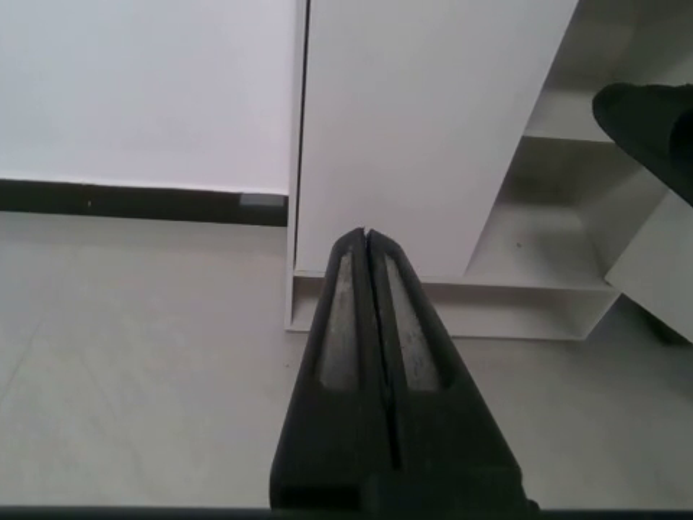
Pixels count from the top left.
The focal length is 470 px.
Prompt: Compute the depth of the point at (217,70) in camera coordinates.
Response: Roughly 63.7 cm.

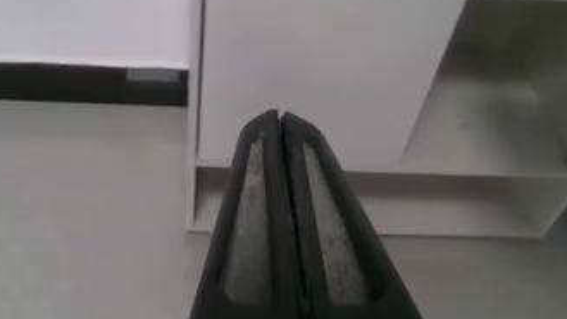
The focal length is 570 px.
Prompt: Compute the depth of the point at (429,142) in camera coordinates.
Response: Roughly 65.4 cm.

